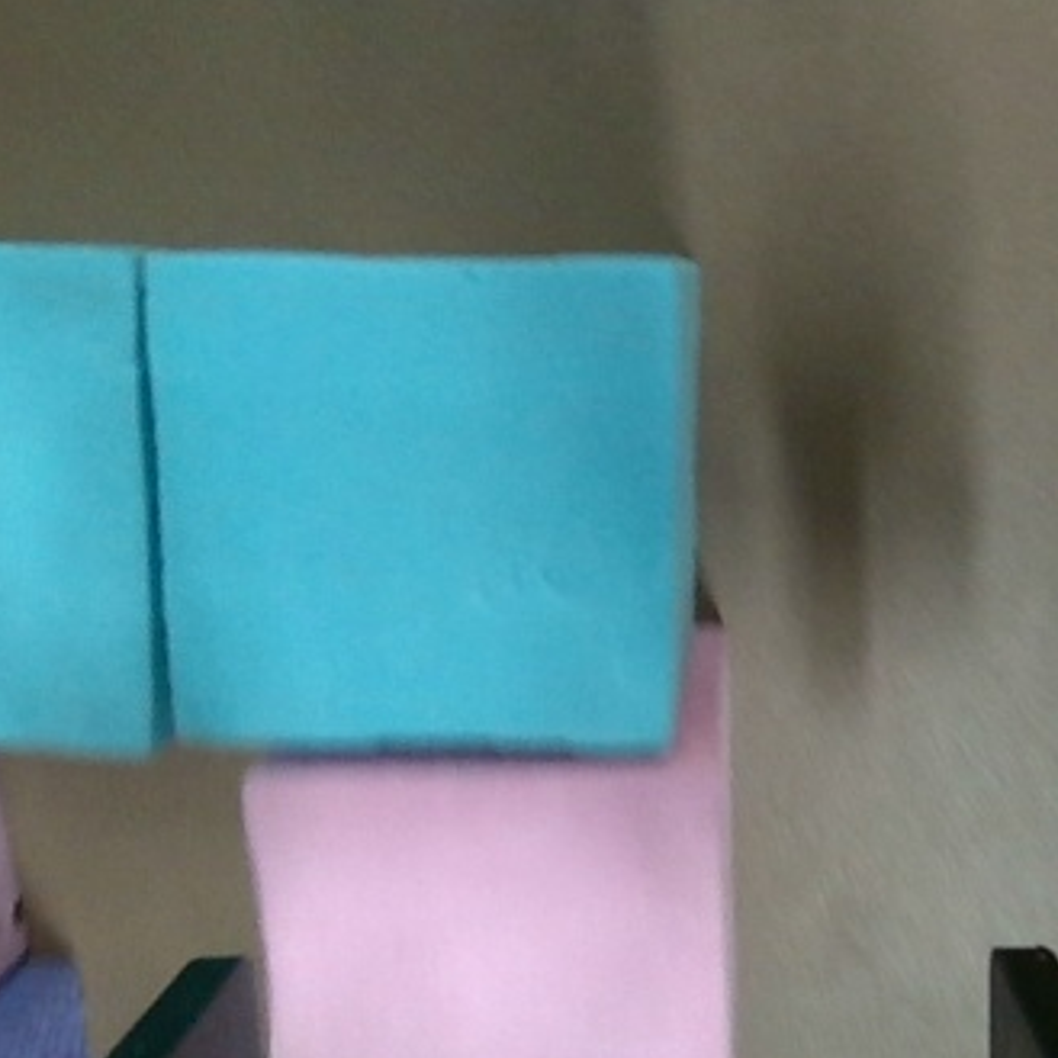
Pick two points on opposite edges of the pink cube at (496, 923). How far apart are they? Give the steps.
True size ≈ 6.1 cm
Edges: (257, 927), (733, 920)
Apparent size = sqrt((733 - 257)^2 + (927 - 920)^2) = 476 px
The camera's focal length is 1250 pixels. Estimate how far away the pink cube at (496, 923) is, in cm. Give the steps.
Distance from the camera = focal length * true size / apparent size = 1250 * 6.1 / 476 = 16.0 cm
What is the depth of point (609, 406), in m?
0.14
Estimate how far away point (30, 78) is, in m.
0.20
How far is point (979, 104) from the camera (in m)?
0.19
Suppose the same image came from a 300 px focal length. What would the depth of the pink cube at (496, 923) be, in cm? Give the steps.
Distance from the camera = focal length * true size / apparent size = 300 * 6.1 / 476 = 3.8 cm
